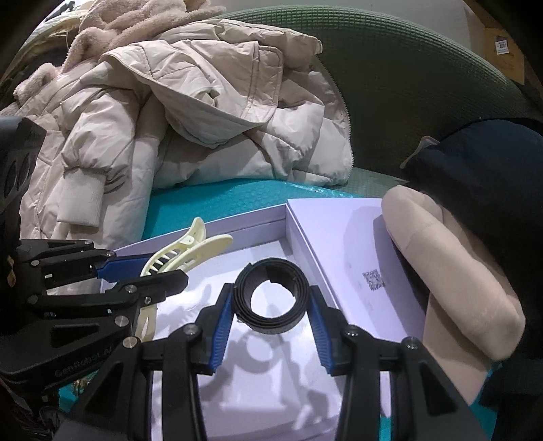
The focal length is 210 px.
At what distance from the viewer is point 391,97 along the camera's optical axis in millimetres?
257

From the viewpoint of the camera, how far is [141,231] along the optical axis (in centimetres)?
23.8

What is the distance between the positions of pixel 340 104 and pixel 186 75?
26.5 centimetres

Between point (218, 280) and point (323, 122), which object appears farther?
point (323, 122)

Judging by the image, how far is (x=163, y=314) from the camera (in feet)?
0.676

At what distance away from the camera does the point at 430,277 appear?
11.3 cm

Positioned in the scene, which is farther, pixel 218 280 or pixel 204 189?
pixel 204 189

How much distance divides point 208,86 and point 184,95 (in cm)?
5.9

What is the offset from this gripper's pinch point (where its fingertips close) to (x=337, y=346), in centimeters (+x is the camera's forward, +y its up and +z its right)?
(-5.9, -0.7, 2.5)

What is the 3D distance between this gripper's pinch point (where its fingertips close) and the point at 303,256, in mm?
88

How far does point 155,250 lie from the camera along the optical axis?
0.216m

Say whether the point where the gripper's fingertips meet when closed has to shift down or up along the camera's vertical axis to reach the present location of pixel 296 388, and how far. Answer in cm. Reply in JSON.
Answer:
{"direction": "down", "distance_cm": 10.7}

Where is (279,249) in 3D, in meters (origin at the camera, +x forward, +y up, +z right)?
(0.254, -0.017, 0.012)

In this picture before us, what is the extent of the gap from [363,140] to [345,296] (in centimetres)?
32.3

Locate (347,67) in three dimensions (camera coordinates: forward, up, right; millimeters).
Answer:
(253, 287, 134)

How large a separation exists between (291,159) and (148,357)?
27.3cm

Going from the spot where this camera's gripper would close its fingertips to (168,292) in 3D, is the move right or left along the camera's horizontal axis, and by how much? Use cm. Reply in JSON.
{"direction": "left", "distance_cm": 6.9}

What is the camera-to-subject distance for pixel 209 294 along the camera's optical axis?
222mm

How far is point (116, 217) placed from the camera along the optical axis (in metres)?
0.195

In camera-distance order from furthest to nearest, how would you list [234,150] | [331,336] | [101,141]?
[234,150], [101,141], [331,336]

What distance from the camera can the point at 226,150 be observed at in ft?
0.843

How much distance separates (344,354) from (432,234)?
0.367 feet

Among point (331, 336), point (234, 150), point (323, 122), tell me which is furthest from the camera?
point (323, 122)

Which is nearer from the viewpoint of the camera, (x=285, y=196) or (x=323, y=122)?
(x=285, y=196)

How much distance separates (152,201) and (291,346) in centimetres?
26.8

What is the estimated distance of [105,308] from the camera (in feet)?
0.247

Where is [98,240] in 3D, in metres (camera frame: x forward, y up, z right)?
(0.183, -0.006, -0.198)
